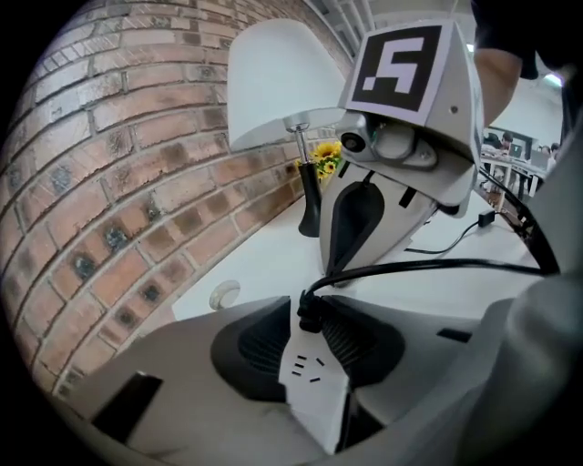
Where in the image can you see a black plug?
(310, 308)

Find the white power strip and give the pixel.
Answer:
[313, 387]

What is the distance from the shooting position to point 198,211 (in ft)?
0.739

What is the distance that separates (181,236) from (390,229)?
0.305 m

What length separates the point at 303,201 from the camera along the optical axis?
45.6cm

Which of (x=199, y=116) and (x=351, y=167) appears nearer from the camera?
(x=351, y=167)

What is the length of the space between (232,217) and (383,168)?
0.967 ft

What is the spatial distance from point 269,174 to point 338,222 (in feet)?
1.003

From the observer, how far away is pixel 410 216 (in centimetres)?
8.7

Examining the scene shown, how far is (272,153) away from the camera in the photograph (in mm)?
368

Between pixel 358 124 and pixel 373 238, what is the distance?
0.092 m

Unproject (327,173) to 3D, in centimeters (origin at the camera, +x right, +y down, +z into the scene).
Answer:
(7.1, -15.0, 36.0)

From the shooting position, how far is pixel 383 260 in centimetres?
10.4

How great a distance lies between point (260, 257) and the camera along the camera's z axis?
254mm

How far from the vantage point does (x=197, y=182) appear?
21.6 cm

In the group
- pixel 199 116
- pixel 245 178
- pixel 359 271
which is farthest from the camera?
pixel 245 178

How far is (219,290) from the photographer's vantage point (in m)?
0.206

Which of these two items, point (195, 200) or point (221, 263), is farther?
point (221, 263)

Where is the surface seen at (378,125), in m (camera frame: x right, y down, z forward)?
(0.063, -0.085, 0.089)
